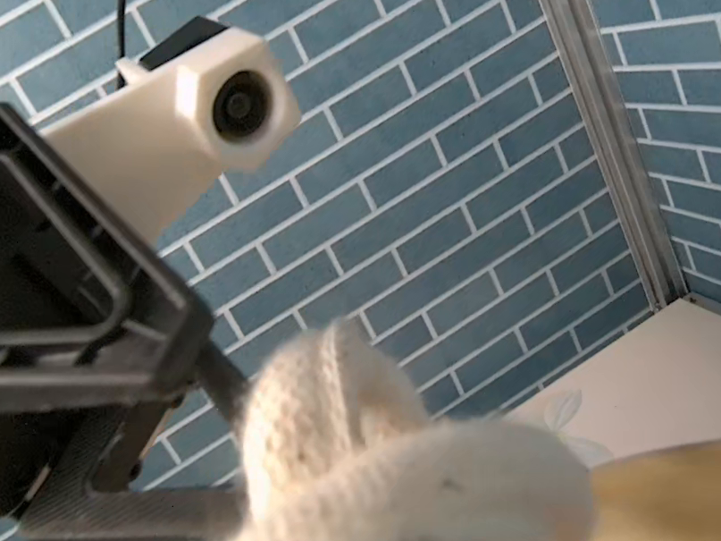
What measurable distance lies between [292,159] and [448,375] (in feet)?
1.015

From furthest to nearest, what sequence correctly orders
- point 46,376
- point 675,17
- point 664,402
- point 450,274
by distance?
point 450,274
point 664,402
point 675,17
point 46,376

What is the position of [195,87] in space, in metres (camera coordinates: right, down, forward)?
(-0.043, -0.044, 0.150)

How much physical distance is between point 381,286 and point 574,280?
246 mm

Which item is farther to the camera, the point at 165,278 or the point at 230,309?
the point at 230,309

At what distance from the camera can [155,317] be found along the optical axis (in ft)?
0.370

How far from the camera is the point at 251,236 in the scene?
62.8 centimetres

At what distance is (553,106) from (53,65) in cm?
52.8

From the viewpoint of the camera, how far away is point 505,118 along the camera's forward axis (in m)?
0.678

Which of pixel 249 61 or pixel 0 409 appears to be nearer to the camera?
pixel 0 409

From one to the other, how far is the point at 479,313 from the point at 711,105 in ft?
1.014

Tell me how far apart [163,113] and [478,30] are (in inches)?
21.93

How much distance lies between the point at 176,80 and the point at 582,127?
640mm

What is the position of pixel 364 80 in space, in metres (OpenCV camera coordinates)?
(0.004, -0.185, 0.620)

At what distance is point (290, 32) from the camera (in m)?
0.585

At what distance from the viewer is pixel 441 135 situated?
0.661m

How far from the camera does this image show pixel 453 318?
0.726 meters

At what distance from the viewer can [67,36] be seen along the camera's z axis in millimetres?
526

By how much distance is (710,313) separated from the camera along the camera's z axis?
68.7 cm

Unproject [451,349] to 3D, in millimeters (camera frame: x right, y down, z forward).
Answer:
(106, 85, 736)

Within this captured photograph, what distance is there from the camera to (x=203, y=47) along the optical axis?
161 mm

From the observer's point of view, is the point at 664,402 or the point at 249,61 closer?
the point at 249,61

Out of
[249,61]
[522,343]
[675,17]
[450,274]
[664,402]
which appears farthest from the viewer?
[522,343]
